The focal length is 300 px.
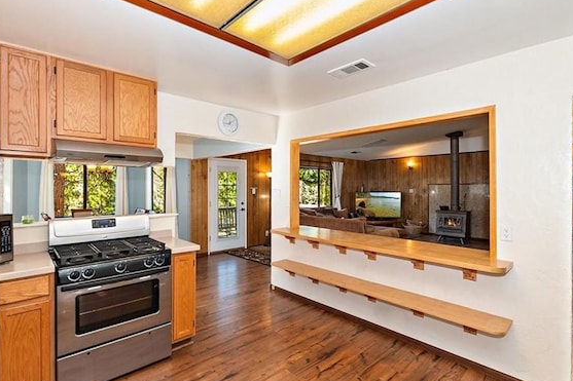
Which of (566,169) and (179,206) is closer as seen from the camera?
(566,169)

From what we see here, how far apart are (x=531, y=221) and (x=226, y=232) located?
5822 millimetres

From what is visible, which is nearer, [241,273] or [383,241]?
[383,241]

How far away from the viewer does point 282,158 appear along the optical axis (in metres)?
4.21

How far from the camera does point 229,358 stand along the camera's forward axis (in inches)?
102

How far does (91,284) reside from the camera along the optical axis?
2151mm

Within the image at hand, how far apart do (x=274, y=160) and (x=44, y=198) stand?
263cm

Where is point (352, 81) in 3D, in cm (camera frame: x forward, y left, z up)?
(280, -61, 101)

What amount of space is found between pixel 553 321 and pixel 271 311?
255 centimetres

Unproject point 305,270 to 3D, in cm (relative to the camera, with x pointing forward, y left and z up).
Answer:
(360, -22, -95)

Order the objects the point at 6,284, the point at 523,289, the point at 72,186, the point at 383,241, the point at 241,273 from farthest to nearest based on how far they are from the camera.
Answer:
the point at 241,273, the point at 383,241, the point at 72,186, the point at 523,289, the point at 6,284

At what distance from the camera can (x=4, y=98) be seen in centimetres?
214

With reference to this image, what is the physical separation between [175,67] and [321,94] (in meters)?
1.48

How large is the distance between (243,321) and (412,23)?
3083 millimetres

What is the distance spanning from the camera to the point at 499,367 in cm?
230

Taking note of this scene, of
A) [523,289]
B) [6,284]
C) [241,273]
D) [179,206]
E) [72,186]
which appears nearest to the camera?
[6,284]

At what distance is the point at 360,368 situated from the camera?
245 cm

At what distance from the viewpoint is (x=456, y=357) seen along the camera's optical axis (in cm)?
253

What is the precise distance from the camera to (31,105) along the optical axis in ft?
7.39

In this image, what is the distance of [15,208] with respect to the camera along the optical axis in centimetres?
241

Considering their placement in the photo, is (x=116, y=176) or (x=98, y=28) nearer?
(x=98, y=28)

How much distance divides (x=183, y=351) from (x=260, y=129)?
2.66 metres

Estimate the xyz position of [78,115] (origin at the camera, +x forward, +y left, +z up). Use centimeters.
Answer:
(245, 166, 60)
